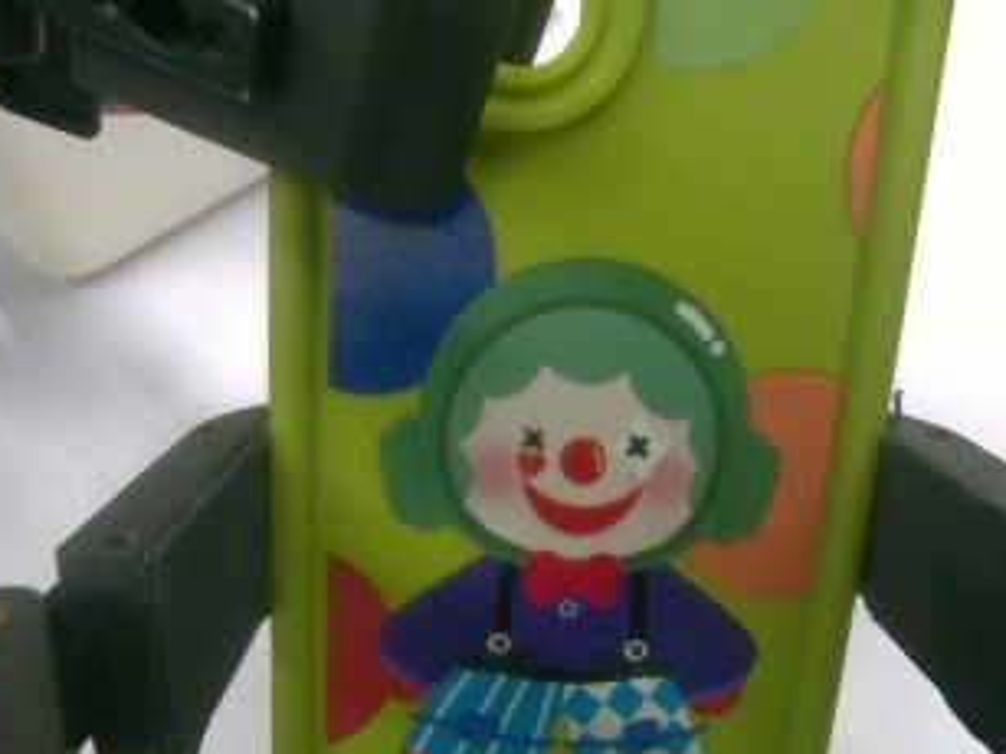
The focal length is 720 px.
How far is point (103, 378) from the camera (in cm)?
23.6
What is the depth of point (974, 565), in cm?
6.8
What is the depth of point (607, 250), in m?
0.074
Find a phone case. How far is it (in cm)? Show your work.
Pixel: (581, 352)
Edges: (273, 393), (886, 393)
Size in the image = 886 - 273 = 613 px
Actual size: about 6.7 cm
Depth = focal length * actual size / size in the image = 720 * 6.7 / 613 = 7.9 cm
